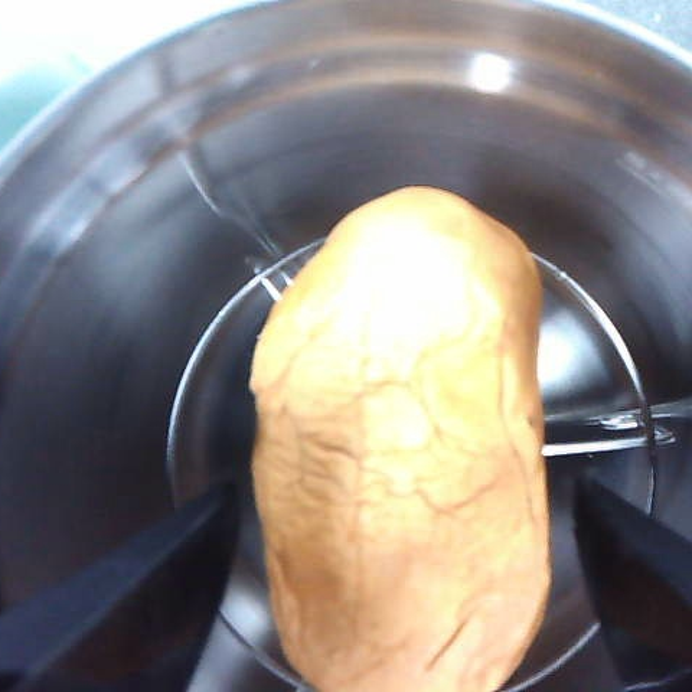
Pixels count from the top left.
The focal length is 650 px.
Camera distance of the potato?

The depth is 4 in.

Teleop question: on the wrist feed, do I drive up or down to aim at the potato?

Up, as the camera sees it.

